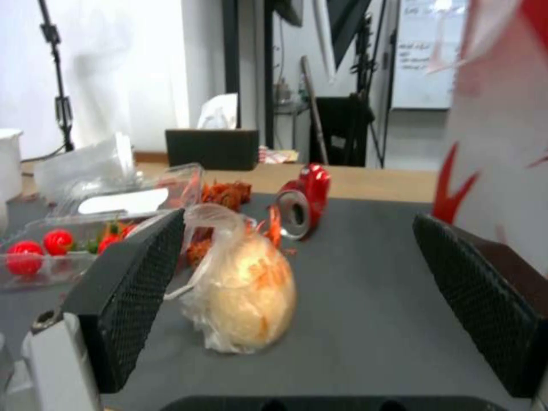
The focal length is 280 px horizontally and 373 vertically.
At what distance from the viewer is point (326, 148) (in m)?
2.69

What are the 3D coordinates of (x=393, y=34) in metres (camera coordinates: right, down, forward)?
(0.944, -1.031, 2.160)

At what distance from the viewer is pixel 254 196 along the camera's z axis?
52.9cm

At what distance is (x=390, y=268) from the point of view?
30.7 cm

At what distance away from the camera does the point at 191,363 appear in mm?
204

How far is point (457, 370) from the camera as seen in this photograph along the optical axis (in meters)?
0.19

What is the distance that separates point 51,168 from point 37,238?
7.70 inches

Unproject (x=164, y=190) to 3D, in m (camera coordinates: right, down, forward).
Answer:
(-0.171, -0.021, 0.435)

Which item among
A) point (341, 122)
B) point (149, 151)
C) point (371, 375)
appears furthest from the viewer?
point (341, 122)

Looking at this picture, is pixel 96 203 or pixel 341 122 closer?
pixel 96 203

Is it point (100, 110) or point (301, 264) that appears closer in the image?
point (301, 264)

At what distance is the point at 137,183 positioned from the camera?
0.45 m

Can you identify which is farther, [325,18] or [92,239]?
[325,18]

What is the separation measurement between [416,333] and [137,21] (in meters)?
0.88

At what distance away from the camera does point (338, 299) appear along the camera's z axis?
0.26 m

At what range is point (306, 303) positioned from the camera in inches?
10.23

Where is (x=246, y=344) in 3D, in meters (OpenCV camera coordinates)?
(-0.020, 0.075, 0.204)

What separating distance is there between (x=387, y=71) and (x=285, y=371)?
8.117ft

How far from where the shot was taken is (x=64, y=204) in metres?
0.40

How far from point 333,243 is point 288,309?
0.16m

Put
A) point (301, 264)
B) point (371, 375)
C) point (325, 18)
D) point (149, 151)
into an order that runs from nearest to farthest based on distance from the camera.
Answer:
point (371, 375)
point (301, 264)
point (149, 151)
point (325, 18)

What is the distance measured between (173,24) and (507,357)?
33.77 inches

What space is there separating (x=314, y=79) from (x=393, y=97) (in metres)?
0.70
